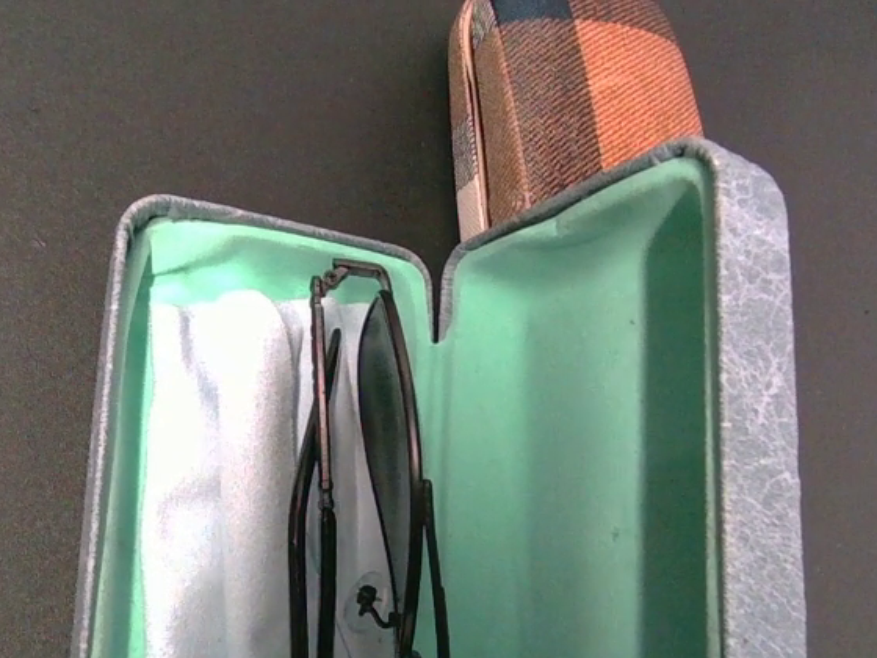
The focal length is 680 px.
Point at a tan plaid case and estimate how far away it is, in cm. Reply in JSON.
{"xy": [569, 79], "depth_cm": 15.2}
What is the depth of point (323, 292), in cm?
14.1
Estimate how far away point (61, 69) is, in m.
0.135
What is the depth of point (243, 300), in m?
0.136
